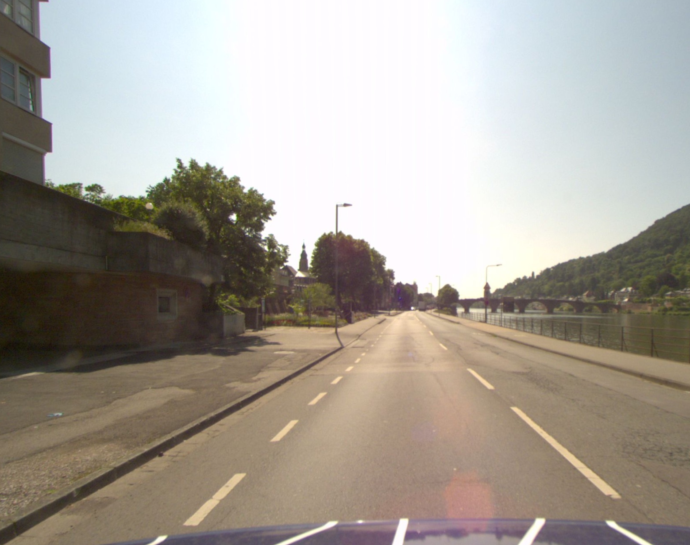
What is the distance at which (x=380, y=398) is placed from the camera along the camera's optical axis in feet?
24.9

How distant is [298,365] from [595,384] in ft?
27.7

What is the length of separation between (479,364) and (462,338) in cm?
1167

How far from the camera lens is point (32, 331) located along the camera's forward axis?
1362 cm

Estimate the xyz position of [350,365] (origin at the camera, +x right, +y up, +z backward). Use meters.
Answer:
(0.29, -3.05, -13.09)

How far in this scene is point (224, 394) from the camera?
27.8 feet

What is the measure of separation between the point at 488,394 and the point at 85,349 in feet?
41.6

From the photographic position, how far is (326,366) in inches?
519

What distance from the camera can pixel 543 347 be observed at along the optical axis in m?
17.7

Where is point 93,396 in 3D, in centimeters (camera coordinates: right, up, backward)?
(-469, -240, -828)

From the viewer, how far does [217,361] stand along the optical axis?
43.4 ft

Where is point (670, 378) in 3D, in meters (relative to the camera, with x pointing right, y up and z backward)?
(8.51, -2.70, -9.12)

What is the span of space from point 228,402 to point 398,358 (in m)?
7.63

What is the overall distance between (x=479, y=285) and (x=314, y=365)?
112ft

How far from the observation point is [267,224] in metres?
20.6

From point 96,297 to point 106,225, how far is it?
7.87 feet

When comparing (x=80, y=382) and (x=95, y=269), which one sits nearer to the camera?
(x=80, y=382)

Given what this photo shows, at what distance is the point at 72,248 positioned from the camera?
12297mm

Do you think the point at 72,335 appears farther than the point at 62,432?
Yes

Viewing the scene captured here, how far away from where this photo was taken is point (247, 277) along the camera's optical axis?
21.6m

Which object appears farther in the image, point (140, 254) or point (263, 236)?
point (263, 236)

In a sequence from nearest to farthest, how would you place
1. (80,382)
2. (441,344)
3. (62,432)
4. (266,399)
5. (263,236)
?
(62,432)
(266,399)
(80,382)
(441,344)
(263,236)

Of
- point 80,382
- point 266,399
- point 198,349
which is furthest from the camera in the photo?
point 198,349
